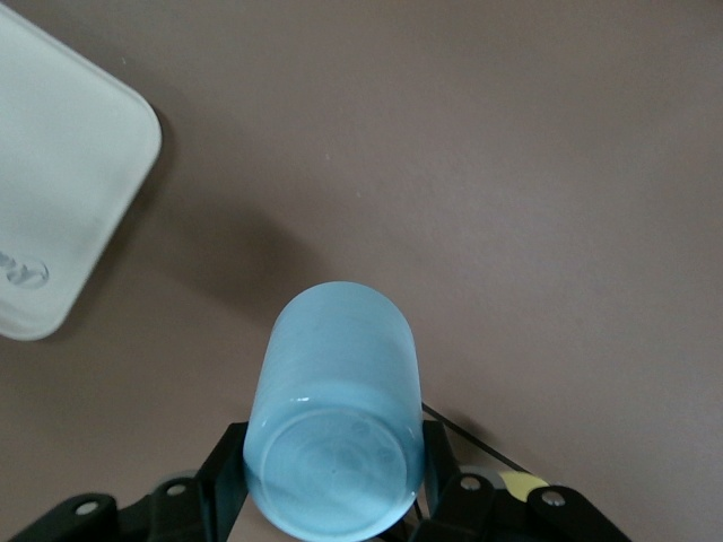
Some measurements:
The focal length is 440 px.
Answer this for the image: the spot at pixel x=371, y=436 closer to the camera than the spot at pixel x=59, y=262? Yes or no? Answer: Yes
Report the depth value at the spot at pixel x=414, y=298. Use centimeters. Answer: 37.7
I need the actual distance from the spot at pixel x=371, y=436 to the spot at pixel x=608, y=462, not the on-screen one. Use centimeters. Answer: 40.2
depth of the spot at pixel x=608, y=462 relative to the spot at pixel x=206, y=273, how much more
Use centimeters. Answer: 6.1
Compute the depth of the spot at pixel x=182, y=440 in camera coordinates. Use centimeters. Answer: 39.1
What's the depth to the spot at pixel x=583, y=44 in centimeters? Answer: 34.3
